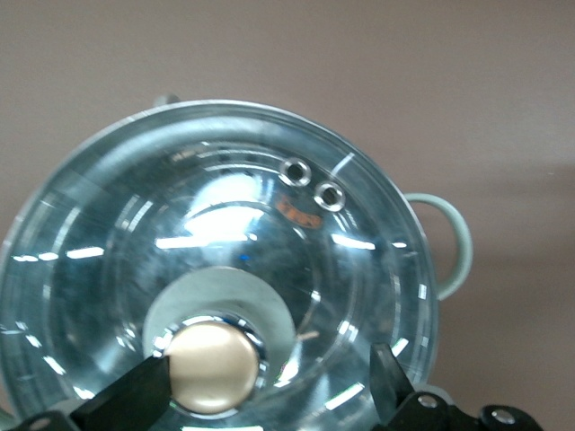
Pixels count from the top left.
the tan knob at 213,366 observed depth - 14 cm
measured depth of pixel 414,123 - 33 cm
depth at pixel 368,104 - 33 cm
measured depth of pixel 40,58 - 31 cm
farther one between pixel 285,336 and pixel 449,291 - pixel 449,291
distance camera to pixel 313,86 - 32 cm
pixel 488,28 depth - 33 cm
